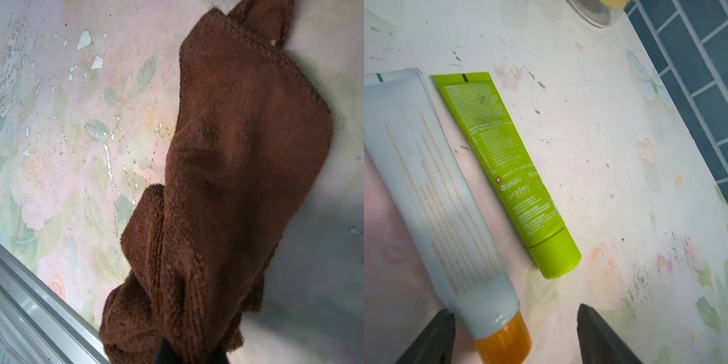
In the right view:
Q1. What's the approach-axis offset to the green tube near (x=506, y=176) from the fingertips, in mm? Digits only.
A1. 63

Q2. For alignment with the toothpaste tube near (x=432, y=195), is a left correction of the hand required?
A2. Yes

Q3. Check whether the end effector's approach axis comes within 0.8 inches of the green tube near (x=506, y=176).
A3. No

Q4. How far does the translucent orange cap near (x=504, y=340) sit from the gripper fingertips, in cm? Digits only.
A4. 1.8

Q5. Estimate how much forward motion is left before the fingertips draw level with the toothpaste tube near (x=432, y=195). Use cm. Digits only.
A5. 3.7

